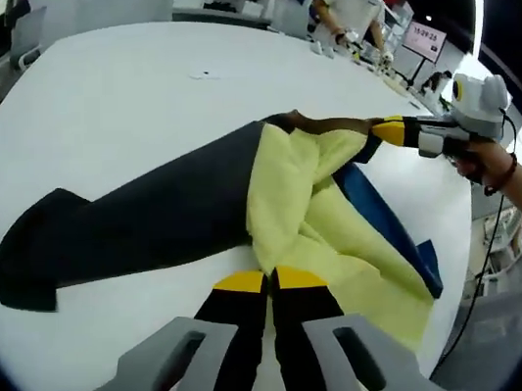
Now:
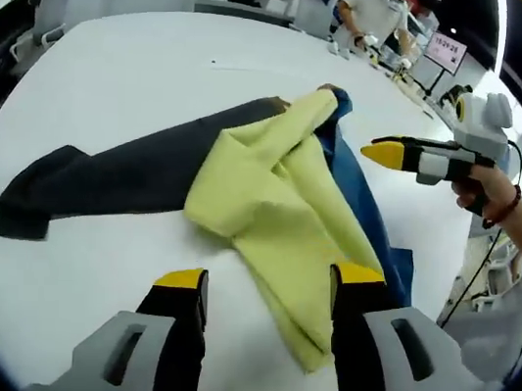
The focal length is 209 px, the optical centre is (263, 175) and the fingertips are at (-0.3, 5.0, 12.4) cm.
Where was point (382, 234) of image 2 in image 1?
[403, 233]
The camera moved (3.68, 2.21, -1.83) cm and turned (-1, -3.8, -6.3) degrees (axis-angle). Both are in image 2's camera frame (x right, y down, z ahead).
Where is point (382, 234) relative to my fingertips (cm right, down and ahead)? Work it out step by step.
Same point in image 1: (403, 233)
Lens distortion: too large to triangulate
Depth ≈ 21.0 cm
Right of the camera ≈ 14.0 cm
Down from the camera ≈ 7.0 cm
Offset = (right, down, depth) - fingertips = (14.0, 7.0, 21.0) - (-0.3, 5.0, 12.4) = (14.3, 2.0, 8.6) cm
Between the fingers? no
